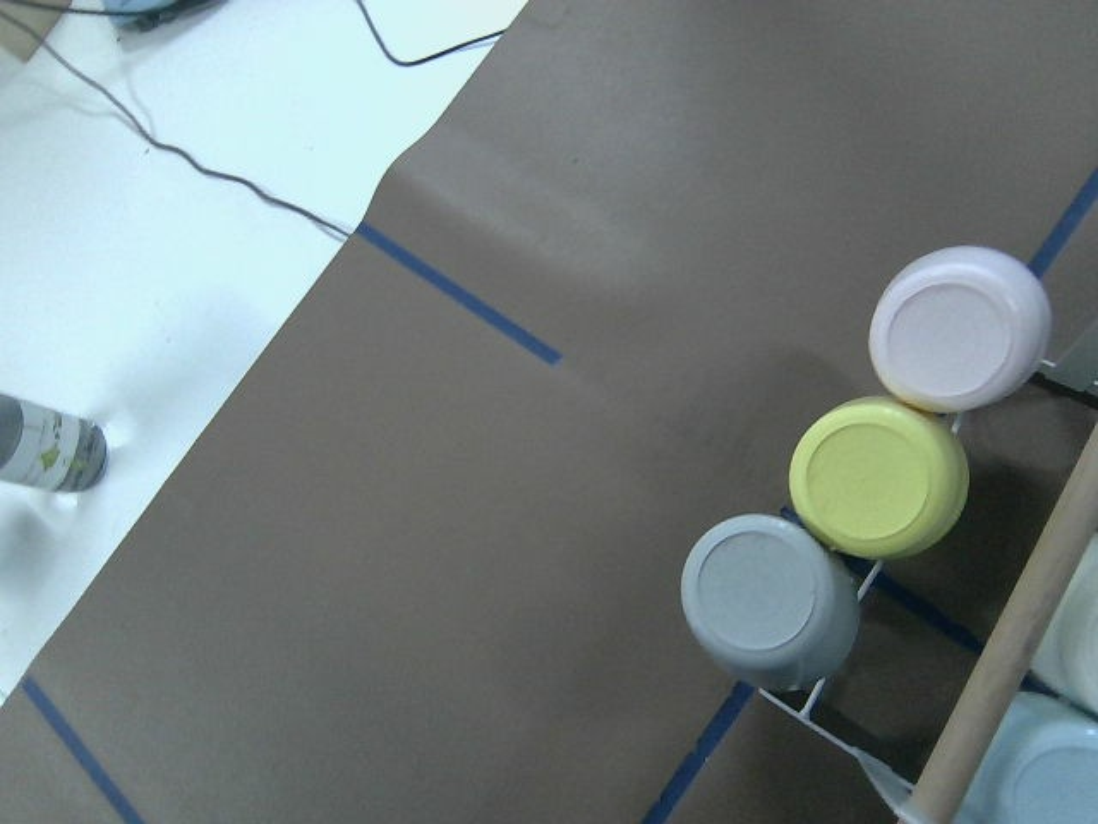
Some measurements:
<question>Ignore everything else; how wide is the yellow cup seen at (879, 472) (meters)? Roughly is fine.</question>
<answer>The estimated width of the yellow cup seen at (879, 472) is 0.07 meters.</answer>
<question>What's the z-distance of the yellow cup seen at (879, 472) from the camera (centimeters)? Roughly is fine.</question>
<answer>The distance from the camera to the yellow cup seen at (879, 472) is 31 centimeters.</answer>
